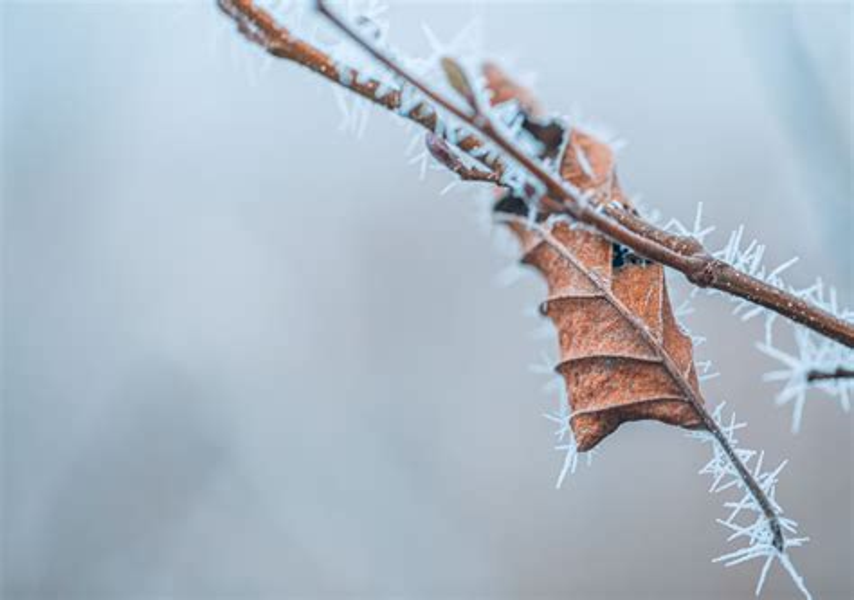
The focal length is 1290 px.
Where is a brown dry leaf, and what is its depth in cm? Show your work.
Pixel: (609, 312)
Edges: (505, 81), (638, 417)
Apparent size = √((638 - 505)² + (417 - 81)²) = 361 px
True size ≈ 4.0 cm
Depth = focal length × true size / apparent size = 1290 × 4.0 / 361 = 14.3 cm
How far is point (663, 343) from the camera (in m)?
0.14
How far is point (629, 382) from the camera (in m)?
0.14
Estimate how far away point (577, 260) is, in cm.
14.6
